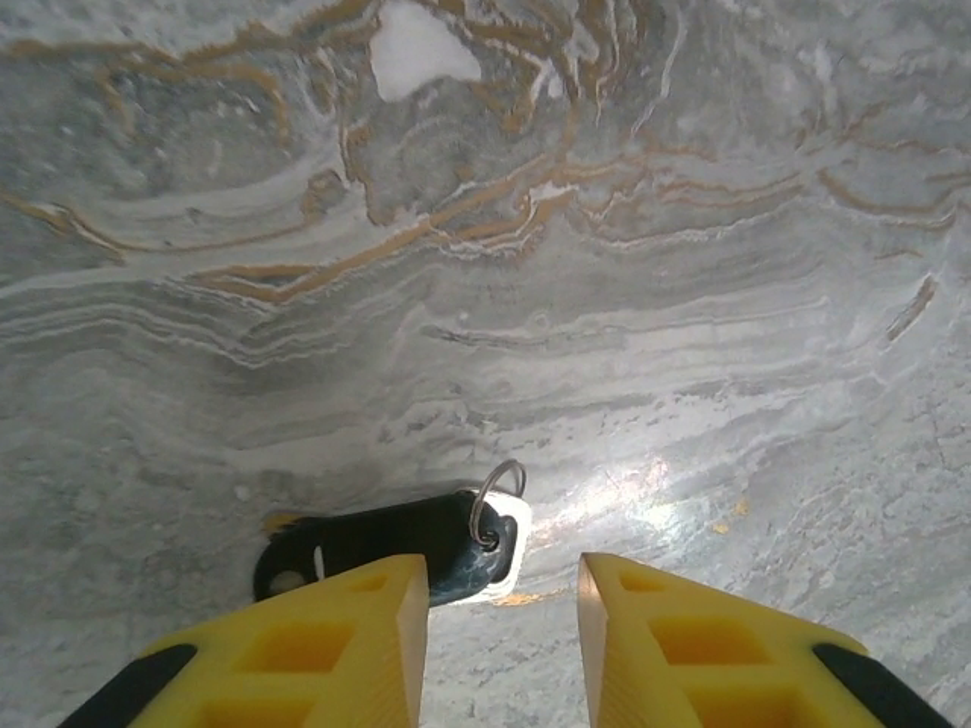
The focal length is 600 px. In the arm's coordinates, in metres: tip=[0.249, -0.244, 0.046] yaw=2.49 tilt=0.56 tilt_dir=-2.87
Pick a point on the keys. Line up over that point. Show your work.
Keys: at (398, 540)
Going straight down, the gripper lands at: (449, 536)
Offset right in the image ≈ -0.011 m
Offset up in the image ≈ 0.000 m
Image right, in the arm's axes = (cos(yaw), sin(yaw)) = (cos(2.49), sin(2.49)) = (-0.795, 0.606)
Image up, in the arm's axes = (-sin(yaw), cos(yaw)) = (-0.606, -0.795)
Move = offset right × image right + offset up × image up = -0.011 × (-0.795, 0.606) + 0.000 × (-0.606, -0.795) = (0.009, -0.007) m
New position = tip + move = (0.249, -0.244) + (0.009, -0.007) = (0.258, -0.251) m
Length of the move = √(0.009² + (-0.007)²) = 0.011 m
Lined up before the move (within 0.02 m)? 0.011 < 0.02, so yes
